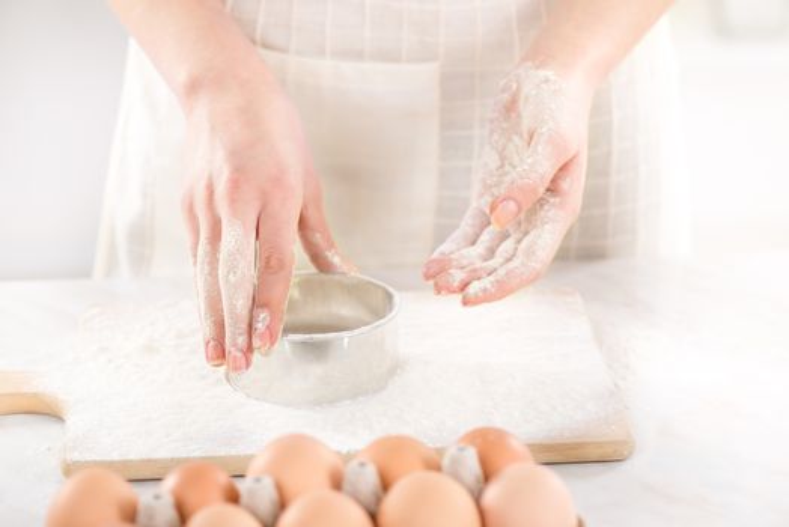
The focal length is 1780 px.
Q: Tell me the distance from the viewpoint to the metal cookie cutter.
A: 97.6 centimeters.
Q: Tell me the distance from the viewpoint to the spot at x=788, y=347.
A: 109.2 centimeters.
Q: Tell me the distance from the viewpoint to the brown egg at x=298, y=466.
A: 83.2 centimeters.
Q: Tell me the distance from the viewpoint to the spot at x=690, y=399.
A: 102.6 centimeters.
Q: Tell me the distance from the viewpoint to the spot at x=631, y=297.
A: 116.7 centimeters.
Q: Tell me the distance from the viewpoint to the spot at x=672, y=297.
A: 116.4 centimeters.
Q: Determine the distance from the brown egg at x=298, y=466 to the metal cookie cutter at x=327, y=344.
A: 15.3 centimeters.
